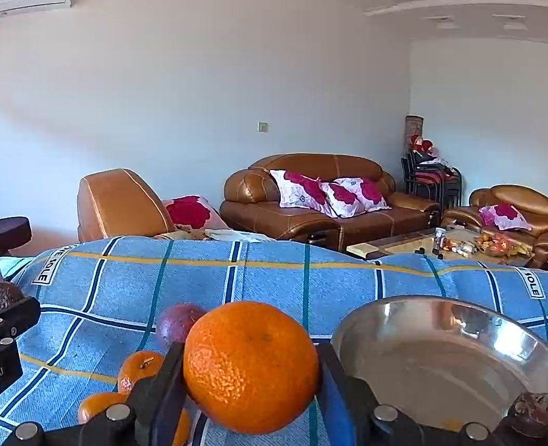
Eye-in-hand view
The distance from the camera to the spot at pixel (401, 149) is 4.2 m.
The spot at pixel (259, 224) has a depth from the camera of 2.3 m.
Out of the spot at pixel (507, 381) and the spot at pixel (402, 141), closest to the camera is the spot at pixel (507, 381).
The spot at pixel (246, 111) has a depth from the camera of 2.8 m.
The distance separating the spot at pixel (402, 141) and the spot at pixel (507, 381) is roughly 4.5 m.
